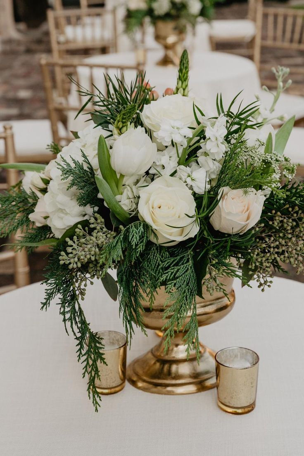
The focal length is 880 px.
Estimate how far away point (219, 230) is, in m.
1.70
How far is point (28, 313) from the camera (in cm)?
201.4
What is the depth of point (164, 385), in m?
1.81
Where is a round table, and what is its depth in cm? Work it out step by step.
Pixel: (164, 77)
Opposite edges: (79, 78), (258, 77)
Span in the image = sqrt((258 - 79)^2 + (78 - 77)^2) = 179 px
True span: about 74.0 cm
Depth = focal length * true span / span in the image = 880 * 74.0 / 179 = 363.8 cm
